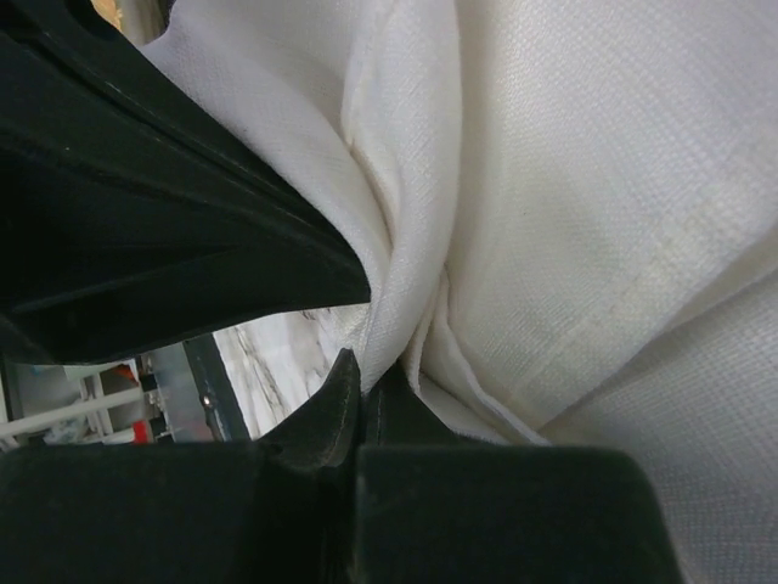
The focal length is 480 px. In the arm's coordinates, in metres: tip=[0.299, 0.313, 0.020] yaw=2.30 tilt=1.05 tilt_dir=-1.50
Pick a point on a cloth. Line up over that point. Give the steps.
Cloth: pixel (543, 175)
Where the gripper would land: (383, 354)
Error right in the picture: about 0.053 m
Error up in the picture: about 0.058 m
Picture right, in the arm's axes = (cos(yaw), sin(yaw)) = (cos(2.30), sin(2.30)) = (-0.666, 0.746)
Picture up, in the arm's axes = (-sin(yaw), cos(yaw)) = (-0.746, -0.666)
Move = error right * picture right + error up * picture up = 0.053 * (-0.666, 0.746) + 0.058 * (-0.746, -0.666) = (-0.079, 0.001) m
Goal = tip + move = (0.299, 0.313) + (-0.079, 0.001) = (0.220, 0.314) m
Distance to move = sqrt((-0.079)^2 + 0.001^2) = 0.079 m
Lined up before moving (within 0.02 m)? 0.079 >= 0.02, so no
